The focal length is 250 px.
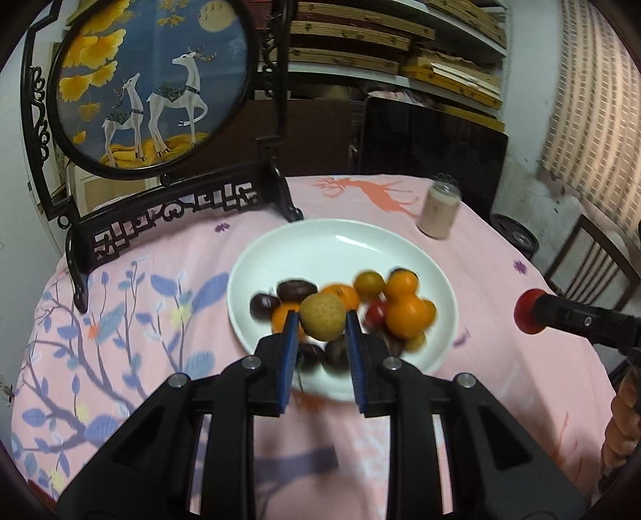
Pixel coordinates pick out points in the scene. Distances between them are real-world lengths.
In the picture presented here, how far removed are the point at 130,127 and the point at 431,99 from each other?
1400 millimetres

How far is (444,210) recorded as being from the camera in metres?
0.373

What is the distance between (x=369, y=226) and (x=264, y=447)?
308 mm

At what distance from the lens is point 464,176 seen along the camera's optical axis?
3.806 feet

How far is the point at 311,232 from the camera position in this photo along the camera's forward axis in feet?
1.134

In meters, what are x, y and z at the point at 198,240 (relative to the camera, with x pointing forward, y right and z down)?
(0.348, -0.189, -0.021)

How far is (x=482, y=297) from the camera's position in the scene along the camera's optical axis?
0.298 metres

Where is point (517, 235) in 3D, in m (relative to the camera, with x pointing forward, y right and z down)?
(1.051, 1.095, -0.102)

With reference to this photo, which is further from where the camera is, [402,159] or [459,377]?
[402,159]

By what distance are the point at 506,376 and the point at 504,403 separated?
0.036 meters

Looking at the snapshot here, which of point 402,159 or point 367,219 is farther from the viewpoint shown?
point 402,159

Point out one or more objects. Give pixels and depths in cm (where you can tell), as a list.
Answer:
- wooden chair (588, 256)
- pale drink can (438, 212): 37.9 cm
- tan round fruit (322, 318): 11.7 cm
- small red fruit (376, 312): 23.7 cm
- white plate (340, 240): 35.2 cm
- black carved stand (152, 84): 20.0 cm

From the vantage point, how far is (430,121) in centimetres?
95.6

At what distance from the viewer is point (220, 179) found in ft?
1.137

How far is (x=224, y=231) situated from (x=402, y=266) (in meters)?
0.273

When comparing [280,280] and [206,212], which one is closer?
[280,280]

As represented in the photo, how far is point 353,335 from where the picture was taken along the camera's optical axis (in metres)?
0.101

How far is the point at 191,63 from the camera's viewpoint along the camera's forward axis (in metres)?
0.217
